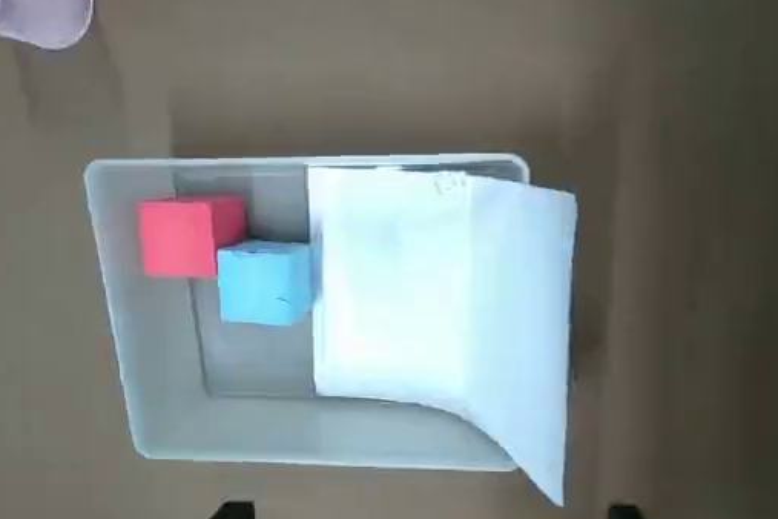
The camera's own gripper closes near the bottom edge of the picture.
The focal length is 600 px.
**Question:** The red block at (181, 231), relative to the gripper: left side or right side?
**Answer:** Pretty sure it's left.

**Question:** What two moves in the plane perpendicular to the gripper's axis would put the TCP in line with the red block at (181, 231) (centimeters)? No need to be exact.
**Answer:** Shift 23 cm left and 8 cm up.

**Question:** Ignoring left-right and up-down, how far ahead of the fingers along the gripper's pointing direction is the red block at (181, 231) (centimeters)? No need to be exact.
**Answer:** Looks like 33 cm.

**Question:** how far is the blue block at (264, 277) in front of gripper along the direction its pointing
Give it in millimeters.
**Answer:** About 333 mm along the axis.

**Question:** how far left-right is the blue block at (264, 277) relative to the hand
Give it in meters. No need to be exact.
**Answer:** Probably 0.16 m left.

